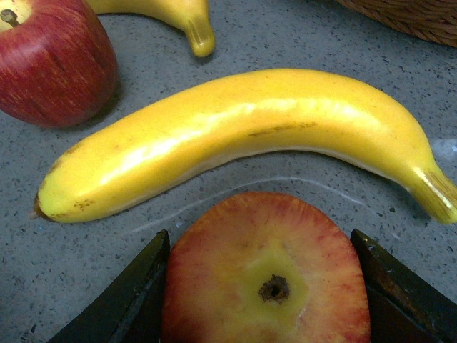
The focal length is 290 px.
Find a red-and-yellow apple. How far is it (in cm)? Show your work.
Location: (264, 271)
Edges: (167, 267), (360, 267)
Apparent size = 360 - 167 = 193 px
Real size: about 5.5 cm
Depth = focal length * real size / apparent size = 290 * 5.5 / 193 = 8.3 cm
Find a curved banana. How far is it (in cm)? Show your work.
Location: (221, 121)
Edges: (75, 145), (429, 146)
Apparent size = sqrt((429 - 75)^2 + (146 - 145)^2) = 354 px
Real size: about 16.3 cm
Depth = focal length * real size / apparent size = 290 * 16.3 / 354 = 13.4 cm
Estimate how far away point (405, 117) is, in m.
0.131
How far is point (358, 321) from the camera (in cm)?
7.4
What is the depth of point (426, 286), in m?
0.070
